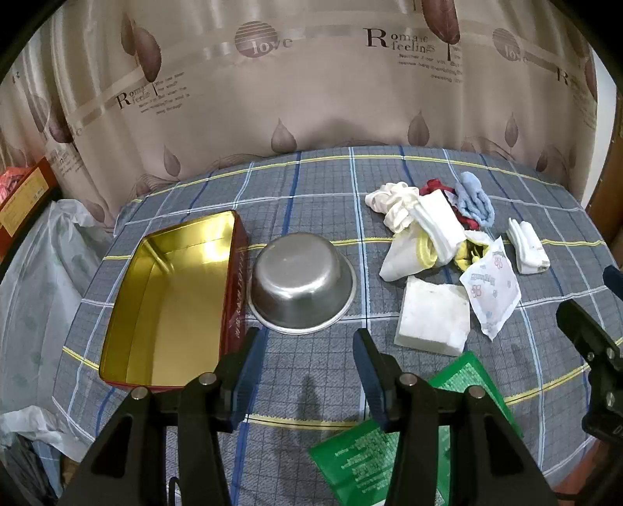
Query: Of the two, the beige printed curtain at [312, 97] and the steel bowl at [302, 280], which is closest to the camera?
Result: That's the steel bowl.
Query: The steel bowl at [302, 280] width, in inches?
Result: Close to 4.5 inches.
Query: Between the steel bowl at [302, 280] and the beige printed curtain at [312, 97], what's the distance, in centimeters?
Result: approx 35.3 centimeters
